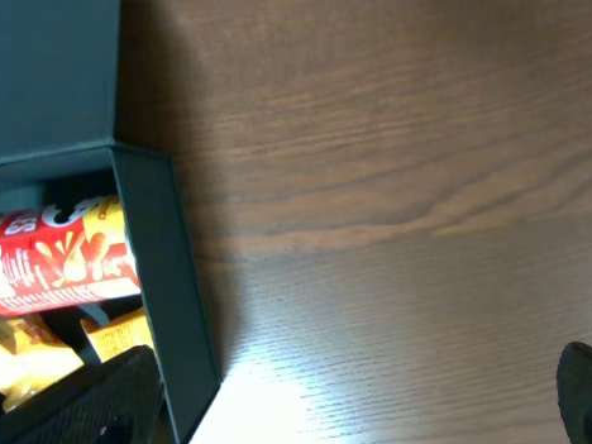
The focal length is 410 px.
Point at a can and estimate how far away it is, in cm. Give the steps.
Location: (47, 259)
Edges: (36, 210), (54, 308)
Size in the image = √((54 − 36)² + (308 − 210)²) = 100 px
Real size ≈ 5.6 cm
Depth = focal length × real size / size in the image = 410 × 5.6 / 100 = 23.0 cm
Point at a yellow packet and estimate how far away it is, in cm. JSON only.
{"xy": [125, 334], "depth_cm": 25.0}
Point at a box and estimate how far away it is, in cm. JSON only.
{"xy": [39, 156], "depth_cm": 21.0}
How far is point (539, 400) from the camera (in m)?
0.332
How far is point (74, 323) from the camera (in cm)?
29.4
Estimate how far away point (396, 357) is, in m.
0.321
